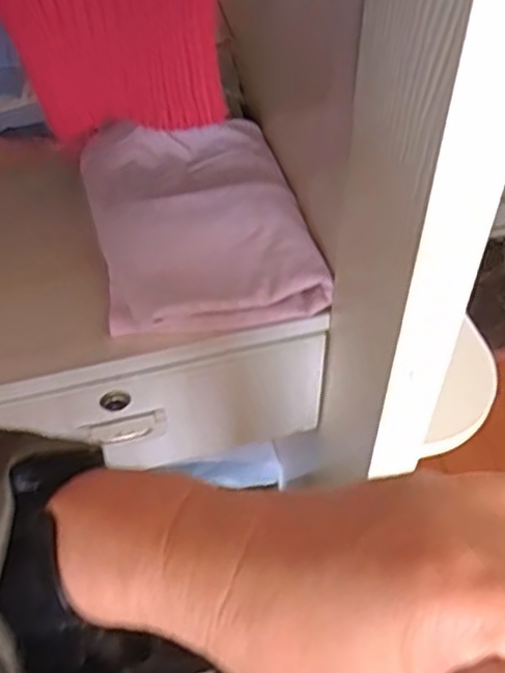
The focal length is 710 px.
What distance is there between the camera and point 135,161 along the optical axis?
1.883 ft

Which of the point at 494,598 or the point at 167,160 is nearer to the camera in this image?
the point at 494,598

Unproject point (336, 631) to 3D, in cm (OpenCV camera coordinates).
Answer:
(2.1, 7.2, 17.9)

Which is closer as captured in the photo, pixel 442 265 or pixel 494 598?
pixel 494 598

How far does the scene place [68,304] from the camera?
1.826 feet

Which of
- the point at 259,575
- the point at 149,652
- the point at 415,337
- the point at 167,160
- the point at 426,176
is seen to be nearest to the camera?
the point at 259,575

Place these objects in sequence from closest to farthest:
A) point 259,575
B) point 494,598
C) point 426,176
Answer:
point 494,598 → point 259,575 → point 426,176

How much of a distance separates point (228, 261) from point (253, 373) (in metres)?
0.092

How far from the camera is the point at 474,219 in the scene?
0.357m

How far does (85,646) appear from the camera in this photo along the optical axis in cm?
22.4

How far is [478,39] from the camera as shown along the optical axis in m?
0.281

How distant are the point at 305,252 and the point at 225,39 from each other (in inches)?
9.51

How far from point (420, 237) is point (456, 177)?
0.037m

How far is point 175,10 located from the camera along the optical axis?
26.6 centimetres

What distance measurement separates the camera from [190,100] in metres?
0.295

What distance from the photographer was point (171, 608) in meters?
0.199

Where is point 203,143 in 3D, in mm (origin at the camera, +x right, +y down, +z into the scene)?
(-40, -158, 572)

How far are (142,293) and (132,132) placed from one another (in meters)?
0.146

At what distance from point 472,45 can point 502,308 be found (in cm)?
129.5

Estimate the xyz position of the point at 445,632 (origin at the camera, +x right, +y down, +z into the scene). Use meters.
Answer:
(0.044, 0.068, 0.170)

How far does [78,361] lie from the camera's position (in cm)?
51.6

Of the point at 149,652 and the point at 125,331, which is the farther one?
the point at 125,331

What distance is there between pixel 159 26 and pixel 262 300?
0.270 m
